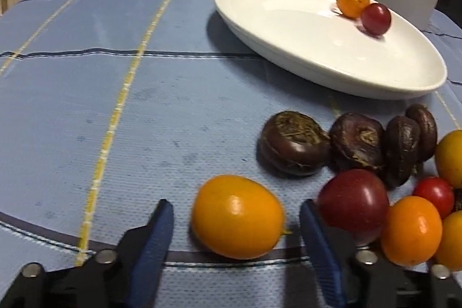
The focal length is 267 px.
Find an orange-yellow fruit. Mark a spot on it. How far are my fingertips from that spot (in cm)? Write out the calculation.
Where the fingertips would meet: pixel (234, 208), depth: about 13.1 cm
Orange-yellow fruit: pixel (237, 217), depth: about 10.0 cm
Ahead = object depth - fingertip depth = 10.0 - 13.1 = -3.1 cm
Right of the fingertips: about 0.1 cm
Down from the fingertips: about -0.5 cm
Distance = sqrt(ahead^2 + right^2 + down^2) = sqrt((-3.1)^2 + 0.1^2 + (-0.5)^2) = 3.1 cm
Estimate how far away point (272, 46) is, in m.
0.172
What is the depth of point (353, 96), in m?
0.203
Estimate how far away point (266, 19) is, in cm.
26.4
